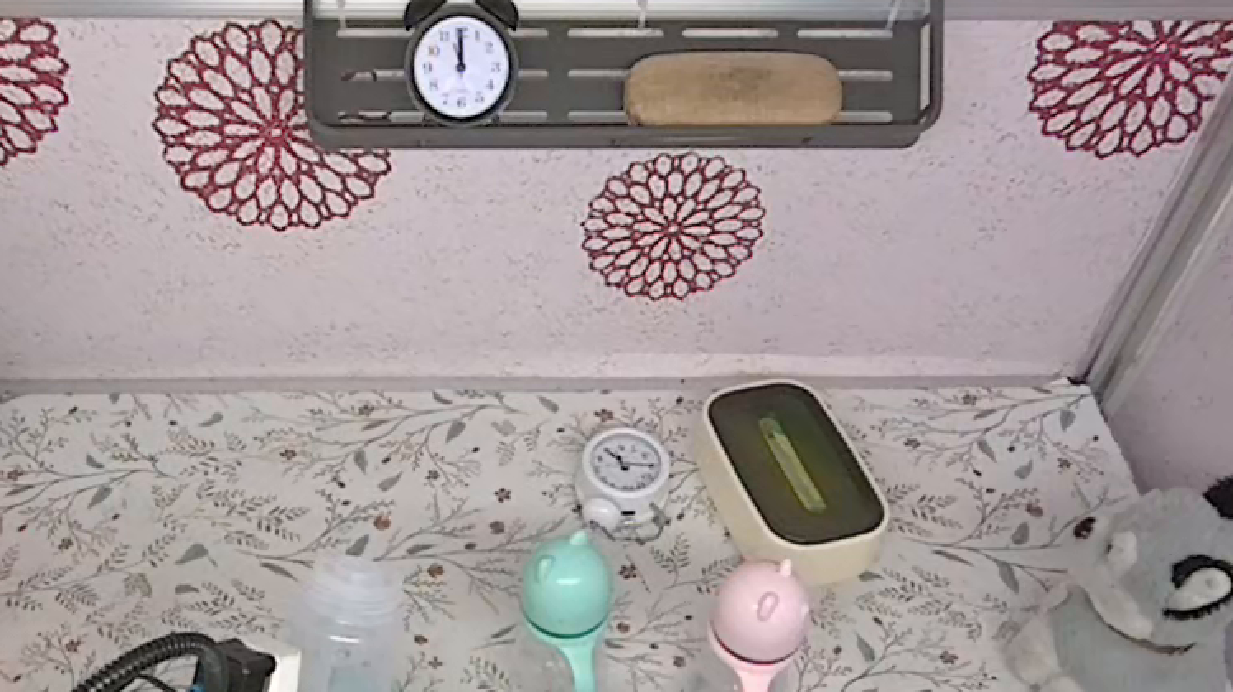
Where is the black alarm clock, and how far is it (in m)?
(462, 63), 0.916 m
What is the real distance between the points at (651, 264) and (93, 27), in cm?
54.0
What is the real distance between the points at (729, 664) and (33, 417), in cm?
73.3
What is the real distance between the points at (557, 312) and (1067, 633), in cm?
54.7
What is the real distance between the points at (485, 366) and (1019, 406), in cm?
53.7
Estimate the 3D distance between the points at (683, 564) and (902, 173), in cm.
40.2
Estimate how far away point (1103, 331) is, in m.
1.225
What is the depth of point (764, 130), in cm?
94.2
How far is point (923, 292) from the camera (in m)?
1.211
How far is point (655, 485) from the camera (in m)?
1.115
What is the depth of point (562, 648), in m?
0.903
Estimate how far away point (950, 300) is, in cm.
122.0
